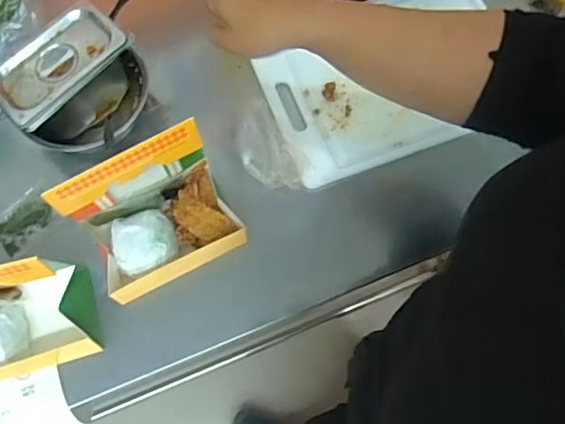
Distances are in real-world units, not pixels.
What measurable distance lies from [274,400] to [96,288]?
2.993 ft

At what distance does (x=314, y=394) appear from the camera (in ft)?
4.696

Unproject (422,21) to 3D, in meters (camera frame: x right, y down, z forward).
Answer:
(0.126, -0.172, 0.469)

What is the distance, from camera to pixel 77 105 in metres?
0.655

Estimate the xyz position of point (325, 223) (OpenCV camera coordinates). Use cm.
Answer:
(5.7, 1.6, 68.3)

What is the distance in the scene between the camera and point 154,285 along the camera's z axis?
60.6 centimetres

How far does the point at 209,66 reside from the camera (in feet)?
3.265

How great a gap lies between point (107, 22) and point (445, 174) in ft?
1.562

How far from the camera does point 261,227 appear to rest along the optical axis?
662 millimetres

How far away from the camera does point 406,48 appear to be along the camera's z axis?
47.1 centimetres

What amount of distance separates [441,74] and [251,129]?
0.851 ft

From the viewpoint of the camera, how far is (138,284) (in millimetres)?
592

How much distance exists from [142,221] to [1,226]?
0.669ft

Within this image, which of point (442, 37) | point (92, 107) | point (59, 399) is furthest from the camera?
point (92, 107)

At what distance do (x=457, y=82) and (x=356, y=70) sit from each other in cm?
9.3

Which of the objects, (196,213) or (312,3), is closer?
(312,3)

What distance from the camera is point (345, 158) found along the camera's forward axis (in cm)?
68.1

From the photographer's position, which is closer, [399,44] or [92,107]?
[399,44]

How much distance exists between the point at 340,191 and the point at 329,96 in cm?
13.3

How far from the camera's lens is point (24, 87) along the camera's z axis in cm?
60.8

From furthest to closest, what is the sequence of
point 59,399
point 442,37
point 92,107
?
point 92,107 > point 59,399 > point 442,37

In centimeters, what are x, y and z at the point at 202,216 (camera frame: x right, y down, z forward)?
(-9.8, 0.6, 61.7)

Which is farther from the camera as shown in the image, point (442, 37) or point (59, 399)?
point (59, 399)
